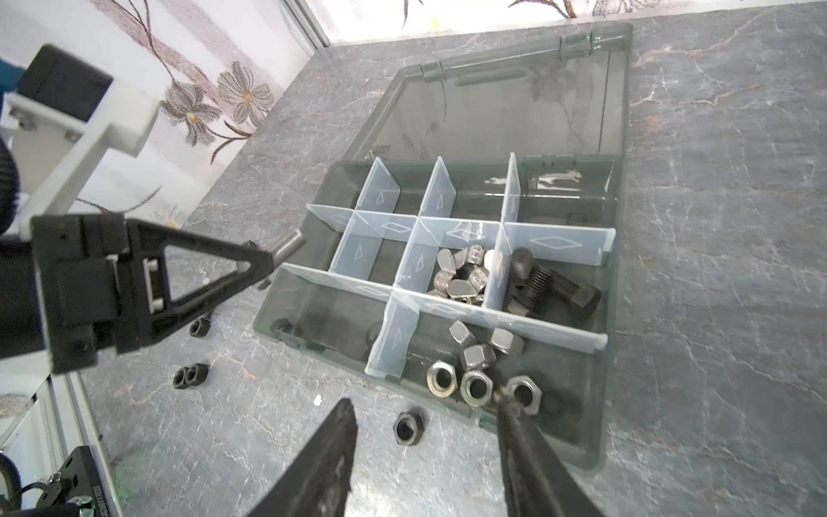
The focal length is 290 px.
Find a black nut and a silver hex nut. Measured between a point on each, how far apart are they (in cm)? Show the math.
Black nut: at (196, 374), depth: about 34.1 cm
Silver hex nut: at (506, 341), depth: about 21.1 cm
Gap across the image: about 33.5 cm
Depth gap = 34.1 - 21.1 = 13.0 cm
Distance = sqrt(gap across the image^2 + depth gap^2) = sqrt(33.5^2 + 13.0^2) = 35.9 cm
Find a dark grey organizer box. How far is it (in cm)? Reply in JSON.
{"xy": [541, 113], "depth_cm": 32.3}
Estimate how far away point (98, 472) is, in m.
0.347
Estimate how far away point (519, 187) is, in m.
0.269
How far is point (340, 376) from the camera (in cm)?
28.1
